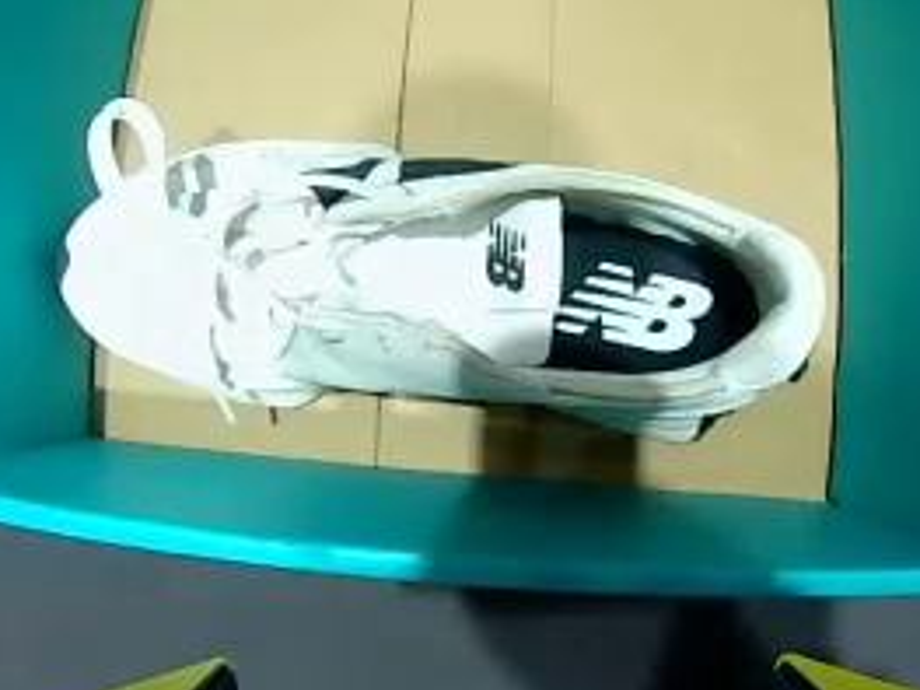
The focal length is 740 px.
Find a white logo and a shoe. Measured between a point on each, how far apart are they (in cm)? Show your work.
White logo: at (648, 316), depth: about 27.4 cm
Shoe: at (274, 274), depth: about 23.2 cm
Gap across the image: about 13.0 cm
Depth gap = 27.4 - 23.2 = 4.2 cm
Total distance = sqrt(gap across the image^2 + depth gap^2) = sqrt(13.0^2 + 4.2^2) = 13.7 cm
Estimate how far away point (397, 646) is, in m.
0.33
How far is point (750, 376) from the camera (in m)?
0.22
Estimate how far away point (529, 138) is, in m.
0.32
